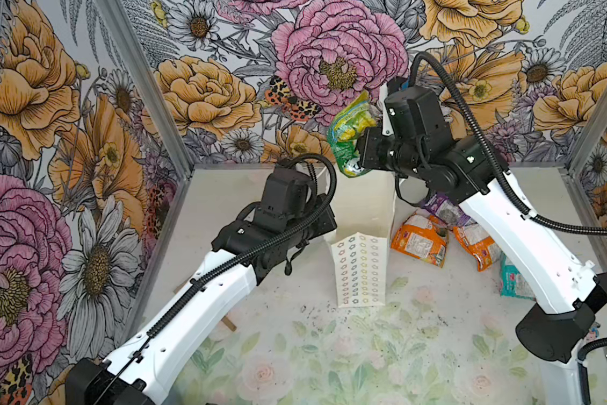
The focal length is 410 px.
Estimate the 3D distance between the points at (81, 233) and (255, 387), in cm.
46.7
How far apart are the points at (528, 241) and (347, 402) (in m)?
0.534
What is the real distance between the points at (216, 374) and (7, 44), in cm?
69.0
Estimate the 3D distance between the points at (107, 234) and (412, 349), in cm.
71.7
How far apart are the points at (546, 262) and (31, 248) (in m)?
0.814
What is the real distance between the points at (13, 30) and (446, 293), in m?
0.961
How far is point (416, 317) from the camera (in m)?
0.935
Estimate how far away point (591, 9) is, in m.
0.923
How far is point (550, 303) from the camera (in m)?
0.499
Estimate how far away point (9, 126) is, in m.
0.649
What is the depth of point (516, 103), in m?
1.113
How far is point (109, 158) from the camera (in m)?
0.909
